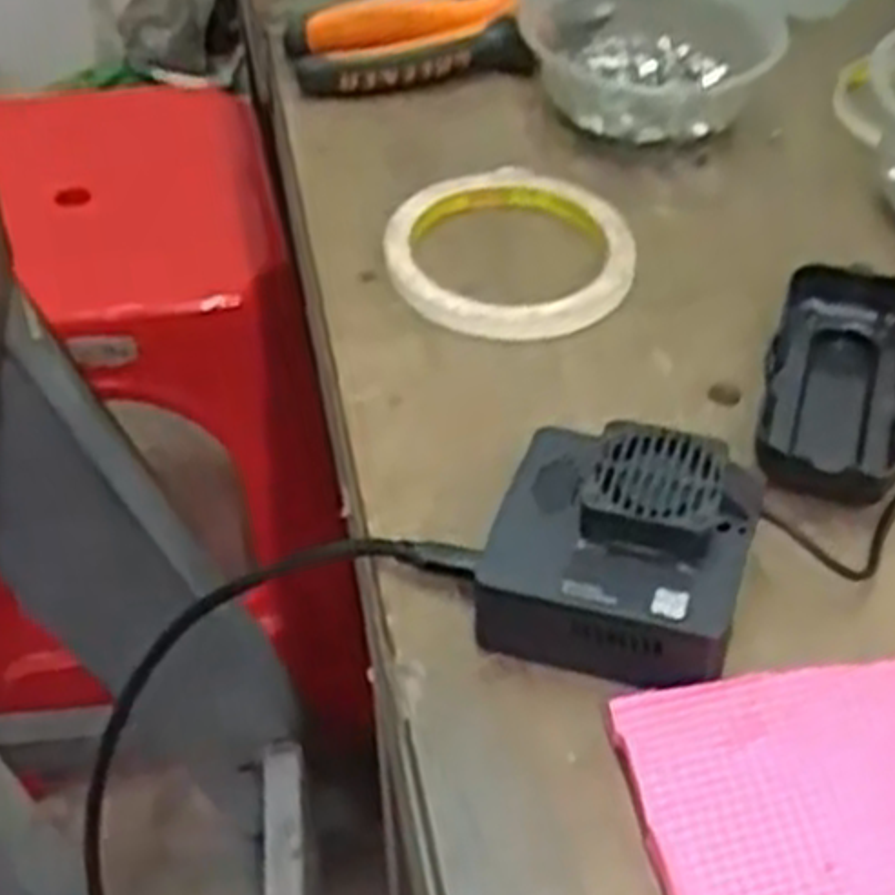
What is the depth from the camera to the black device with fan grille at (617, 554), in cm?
43.5
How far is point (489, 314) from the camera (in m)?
0.555
